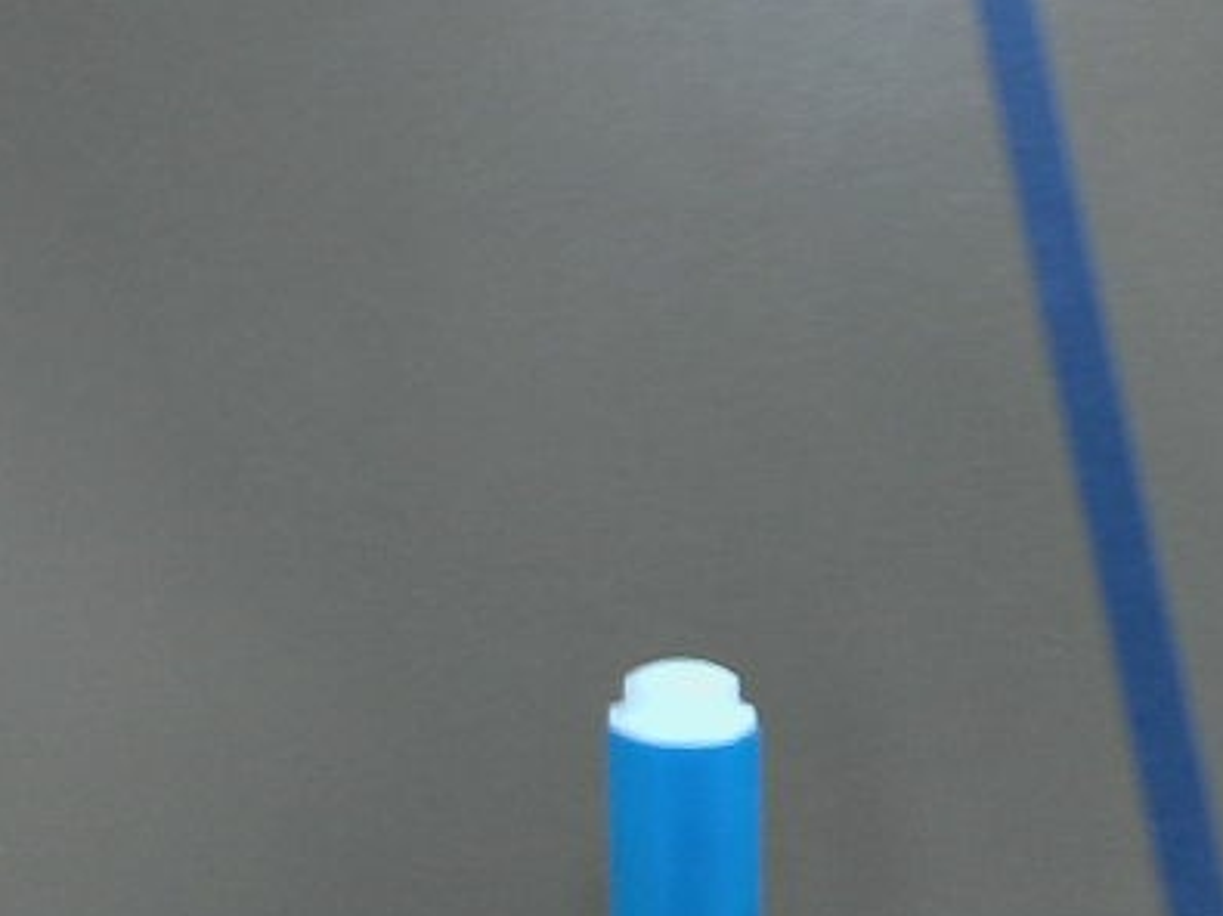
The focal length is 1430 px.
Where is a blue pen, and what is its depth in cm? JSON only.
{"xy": [679, 722], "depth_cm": 14.5}
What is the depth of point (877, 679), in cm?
25.1
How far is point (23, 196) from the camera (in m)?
0.289
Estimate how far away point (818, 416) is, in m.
0.262
